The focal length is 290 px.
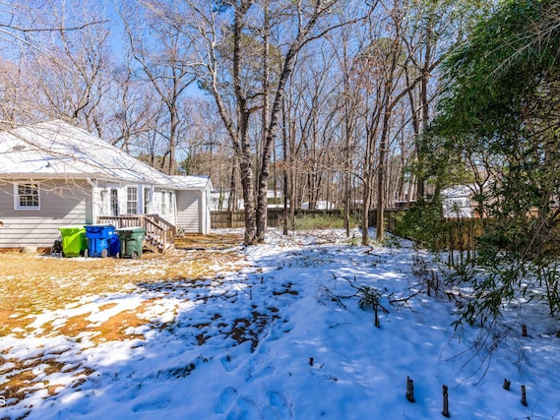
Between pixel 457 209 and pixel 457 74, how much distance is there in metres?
3.24

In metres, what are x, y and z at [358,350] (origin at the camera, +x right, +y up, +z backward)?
(0.85, -1.52, -3.06)

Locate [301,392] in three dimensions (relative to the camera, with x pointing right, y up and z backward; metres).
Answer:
(0.19, -1.58, -2.47)

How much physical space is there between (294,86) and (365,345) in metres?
18.8

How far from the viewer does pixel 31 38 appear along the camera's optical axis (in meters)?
3.21

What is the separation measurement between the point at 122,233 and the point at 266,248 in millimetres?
4453

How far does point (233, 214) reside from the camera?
18630 millimetres

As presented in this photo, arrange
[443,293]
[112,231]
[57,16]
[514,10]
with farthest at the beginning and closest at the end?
[112,231]
[443,293]
[57,16]
[514,10]

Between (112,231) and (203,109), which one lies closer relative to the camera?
(112,231)

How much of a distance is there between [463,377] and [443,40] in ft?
28.8

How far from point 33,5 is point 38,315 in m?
4.06

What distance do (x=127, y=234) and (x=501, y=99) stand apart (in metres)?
9.11

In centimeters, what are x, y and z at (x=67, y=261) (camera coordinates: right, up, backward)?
(-591, -143, -814)

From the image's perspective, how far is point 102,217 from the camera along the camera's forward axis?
9.43 metres

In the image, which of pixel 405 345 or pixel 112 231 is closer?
pixel 405 345

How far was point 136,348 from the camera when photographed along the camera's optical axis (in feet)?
11.0

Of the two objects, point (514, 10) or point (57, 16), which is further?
point (57, 16)

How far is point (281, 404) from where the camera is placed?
237 cm

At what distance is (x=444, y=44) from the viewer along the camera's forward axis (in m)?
8.17

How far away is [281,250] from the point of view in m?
9.41

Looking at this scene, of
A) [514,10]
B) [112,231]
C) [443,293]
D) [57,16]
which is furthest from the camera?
[112,231]

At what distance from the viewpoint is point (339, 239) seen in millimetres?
11239

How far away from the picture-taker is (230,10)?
10.0 meters
